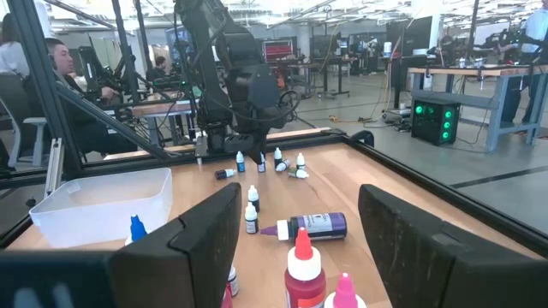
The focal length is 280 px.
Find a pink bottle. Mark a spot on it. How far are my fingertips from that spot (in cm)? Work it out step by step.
Where the fingertips would meet: at (300, 199), depth ≈ 10.9 cm
Pink bottle: at (305, 274), depth ≈ 21.5 cm
Ahead = object depth - fingertip depth = 21.5 - 10.9 = 10.6 cm
Right of the fingertips ≈ 1.4 cm
Down from the fingertips ≈ 7.7 cm
Total distance = sqrt(ahead^2 + right^2 + down^2) = sqrt(10.6^2 + 1.4^2 + 7.7^2) = 13.2 cm
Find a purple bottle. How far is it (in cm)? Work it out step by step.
Position in the image: (324, 225)
Opposite edges: (260, 232), (346, 224)
Size in the image = sqrt((346 - 260)^2 + (232 - 224)^2) = 86 px
Physical size ≈ 11.9 cm
Distance = focal length * physical size / size in the image = 280 * 11.9 / 86 = 38.7 cm
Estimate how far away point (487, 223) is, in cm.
40.3
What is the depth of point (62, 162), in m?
0.636
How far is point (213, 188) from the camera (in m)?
0.586
